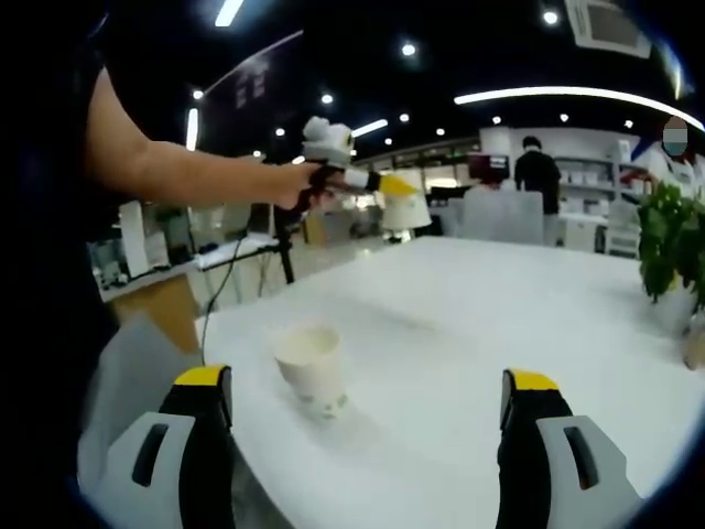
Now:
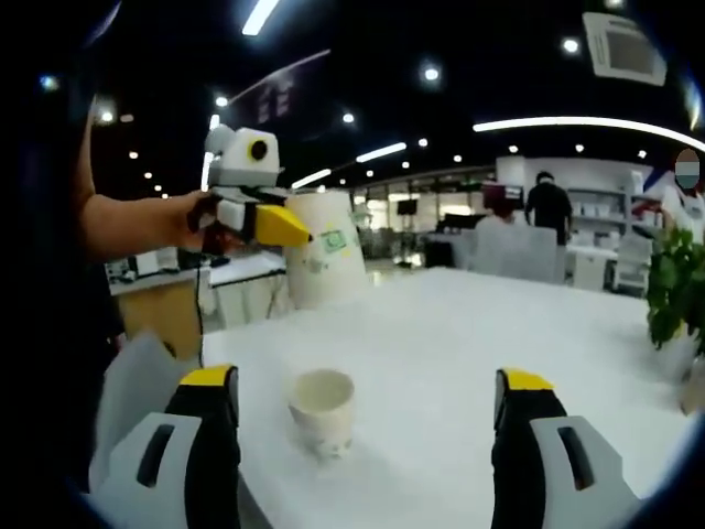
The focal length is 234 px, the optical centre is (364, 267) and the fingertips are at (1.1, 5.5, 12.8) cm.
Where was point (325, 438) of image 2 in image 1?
[316, 394]
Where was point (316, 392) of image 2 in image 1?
[304, 348]
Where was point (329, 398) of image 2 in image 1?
[318, 352]
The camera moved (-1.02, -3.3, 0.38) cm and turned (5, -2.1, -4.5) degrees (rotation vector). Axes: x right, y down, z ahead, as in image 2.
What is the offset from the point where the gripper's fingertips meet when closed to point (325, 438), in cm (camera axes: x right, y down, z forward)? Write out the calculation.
Match in image 1: (316, 394)
Lens distortion: too large to triangulate
Depth by eye ~ 19.0 cm
Right of the camera ~ -4.0 cm
Down from the camera ~ 17.5 cm
From the fingertips = (right, down, depth) - fingertips = (-4.0, 17.5, 19.0) - (1.1, 5.5, 12.8) = (-5.1, 12.0, 6.2) cm
Would the fingertips close on that exact spot? no
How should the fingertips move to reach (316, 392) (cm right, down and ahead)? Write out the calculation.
Match in image 1: (304, 348)
Lens distortion: too large to triangulate
Depth by eye ~ 22.5 cm
Right of the camera ~ -5.2 cm
Down from the camera ~ 13.7 cm
From the fingertips = (right, down, depth) - fingertips = (-5.2, 13.7, 22.5) - (1.1, 5.5, 12.8) = (-6.3, 8.2, 9.7) cm
Would the fingertips close on that exact spot? no
